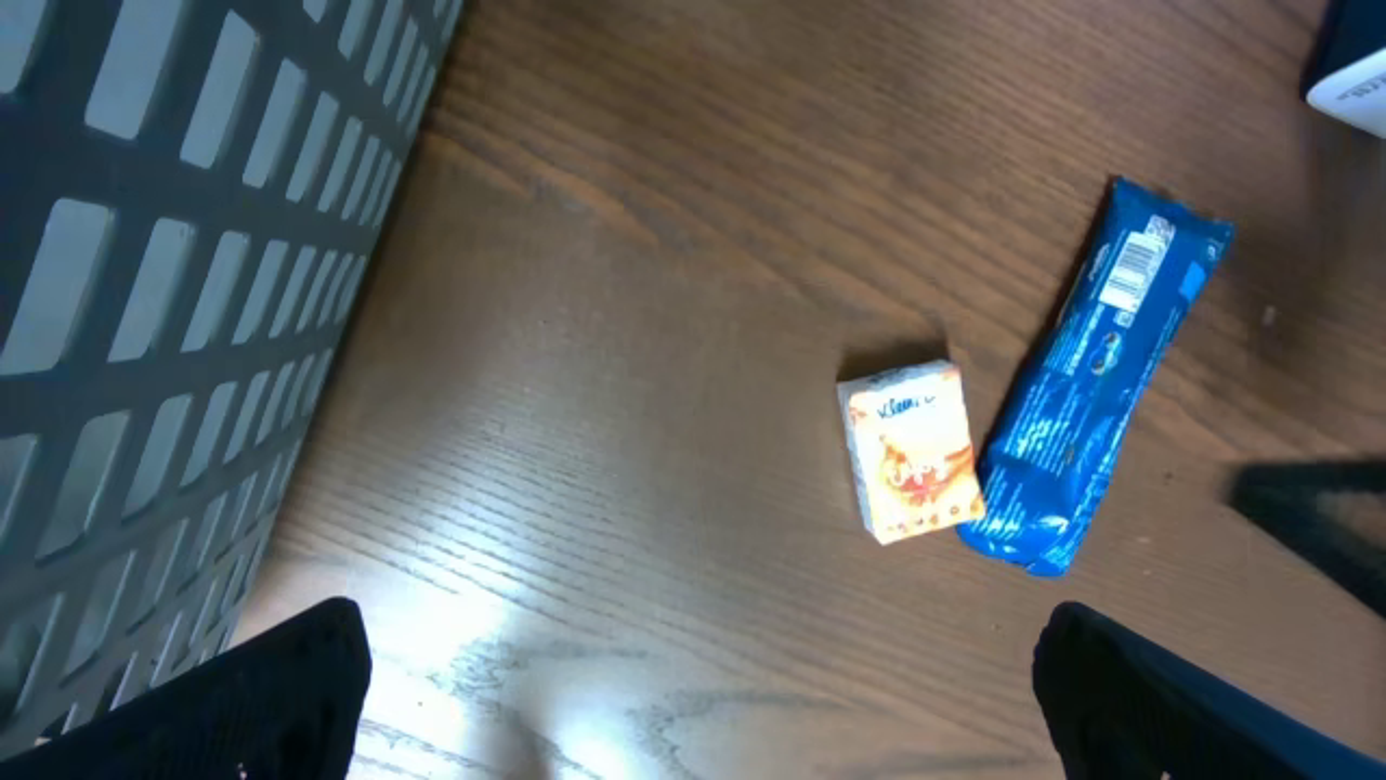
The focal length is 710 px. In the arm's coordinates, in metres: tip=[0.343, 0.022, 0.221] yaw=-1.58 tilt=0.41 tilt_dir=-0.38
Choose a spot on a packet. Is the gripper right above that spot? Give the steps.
Packet: at (901, 404)
Spot straight below the gripper: (614, 427)
Error right in the image ≈ 0.125 m
Error up in the image ≈ 0.014 m
Image right, in the arm's axes = (cos(yaw), sin(yaw)) = (cos(-1.58), sin(-1.58)) = (-0.009, -1.000)
Image up, in the arm's axes = (-sin(yaw), cos(yaw)) = (1.000, -0.009)
Move = error right × image right + error up × image up = 0.125 × (-0.009, -1.000) + 0.014 × (1.000, -0.009) = (0.013, -0.125) m
Goal = tip + move = (0.343, 0.022) + (0.013, -0.125) = (0.356, -0.103) m
Length of the move = √(0.013² + (-0.125)²) = 0.126 m
Lined up (within 0.02 m)? 0.126 ≥ 0.02, so no
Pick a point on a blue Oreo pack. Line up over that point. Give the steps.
Blue Oreo pack: at (1157, 248)
Spot straight below the gripper: (614, 427)
Error right in the image ≈ 0.244 m
Error up in the image ≈ 0.085 m
Image right, in the arm's axes = (cos(yaw), sin(yaw)) = (cos(-1.58), sin(-1.58)) = (-0.009, -1.000)
Image up, in the arm's axes = (-sin(yaw), cos(yaw)) = (1.000, -0.009)
Move = error right × image right + error up × image up = 0.244 × (-0.009, -1.000) + 0.085 × (1.000, -0.009) = (0.083, -0.245) m
Goal = tip + move = (0.343, 0.022) + (0.083, -0.245) = (0.426, -0.223) m
Length of the move = √(0.083² + (-0.245)²) = 0.259 m
Lined up before the move (within 0.02 m)? 0.259 ≥ 0.02, so no
